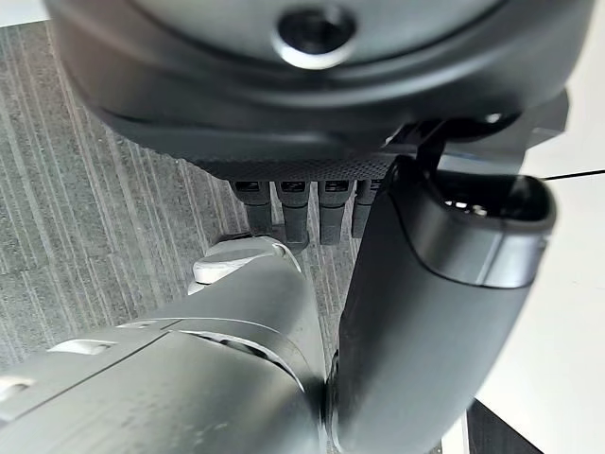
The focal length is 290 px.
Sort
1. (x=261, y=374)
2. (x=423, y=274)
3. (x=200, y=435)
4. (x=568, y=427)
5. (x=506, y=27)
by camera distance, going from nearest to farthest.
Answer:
1. (x=506, y=27)
2. (x=423, y=274)
3. (x=200, y=435)
4. (x=261, y=374)
5. (x=568, y=427)

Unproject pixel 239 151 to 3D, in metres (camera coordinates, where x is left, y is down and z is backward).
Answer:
(0.017, -0.019, -0.064)

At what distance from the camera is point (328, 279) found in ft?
2.013

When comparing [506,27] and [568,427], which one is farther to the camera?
[568,427]

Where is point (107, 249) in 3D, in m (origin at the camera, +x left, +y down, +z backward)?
(0.377, 0.019, -0.520)

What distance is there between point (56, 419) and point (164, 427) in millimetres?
28

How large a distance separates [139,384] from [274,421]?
46mm

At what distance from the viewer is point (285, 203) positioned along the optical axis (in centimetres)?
15.9

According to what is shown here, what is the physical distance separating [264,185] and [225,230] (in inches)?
17.40

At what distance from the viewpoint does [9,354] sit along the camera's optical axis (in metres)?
0.513

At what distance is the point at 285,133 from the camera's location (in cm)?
5.5

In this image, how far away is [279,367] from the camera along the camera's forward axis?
11.6 cm

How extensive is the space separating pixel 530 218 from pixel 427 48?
0.116 feet

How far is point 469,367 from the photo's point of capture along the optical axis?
6.6 cm

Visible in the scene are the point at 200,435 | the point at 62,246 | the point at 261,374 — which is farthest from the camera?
the point at 62,246

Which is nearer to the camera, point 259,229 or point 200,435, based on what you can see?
point 200,435

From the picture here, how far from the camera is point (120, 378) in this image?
94 mm

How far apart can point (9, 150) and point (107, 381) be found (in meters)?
0.612

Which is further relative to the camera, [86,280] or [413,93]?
[86,280]

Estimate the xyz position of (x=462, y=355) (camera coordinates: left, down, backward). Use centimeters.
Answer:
(-3.3, 2.6, -6.5)

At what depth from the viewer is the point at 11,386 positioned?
0.303 feet

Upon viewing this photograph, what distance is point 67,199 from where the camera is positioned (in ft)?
1.629

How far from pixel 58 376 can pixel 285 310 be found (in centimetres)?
8.6
